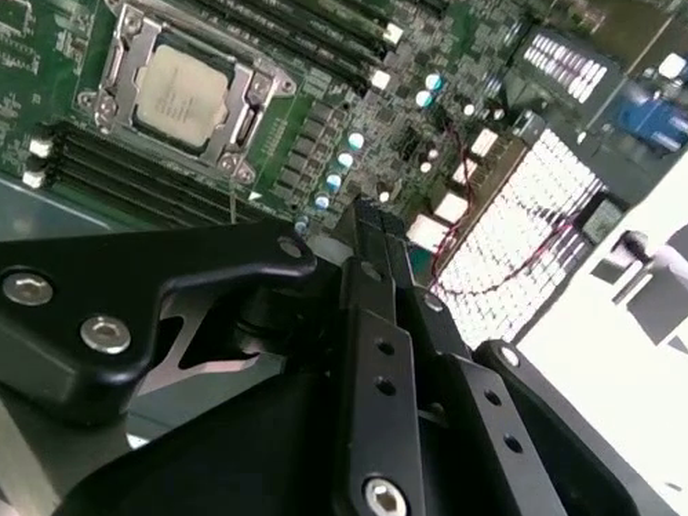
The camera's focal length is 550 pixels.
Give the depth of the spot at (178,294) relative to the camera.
about 3.5 in
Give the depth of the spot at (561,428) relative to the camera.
about 3.9 in
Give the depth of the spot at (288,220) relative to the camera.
about 12.9 in
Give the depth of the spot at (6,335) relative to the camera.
about 2.6 in
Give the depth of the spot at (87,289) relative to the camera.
about 3.0 in
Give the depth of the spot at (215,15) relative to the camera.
about 10.6 in
